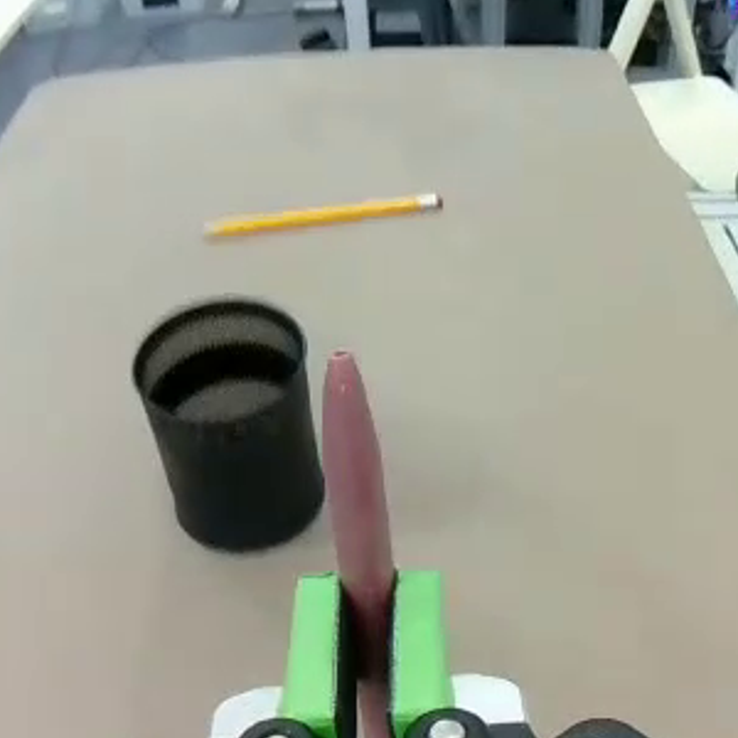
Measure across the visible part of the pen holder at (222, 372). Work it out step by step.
Actual span ≈ 12.5 cm
Edge pixels: (211, 304), (244, 550)
Span in pixels = √((244 − 211)² + (550 − 304)²) = 248 px
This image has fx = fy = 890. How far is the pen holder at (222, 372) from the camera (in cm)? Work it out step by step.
Distance = focal length × actual span ÷ span in pixels = 890 × 12.5 ÷ 248 = 44.9 cm
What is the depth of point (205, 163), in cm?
72.1
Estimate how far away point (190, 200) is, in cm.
68.4
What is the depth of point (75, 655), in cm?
41.2
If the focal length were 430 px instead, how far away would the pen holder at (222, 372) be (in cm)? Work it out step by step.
Distance = focal length × actual span ÷ span in pixels = 430 × 12.5 ÷ 248 = 21.7 cm
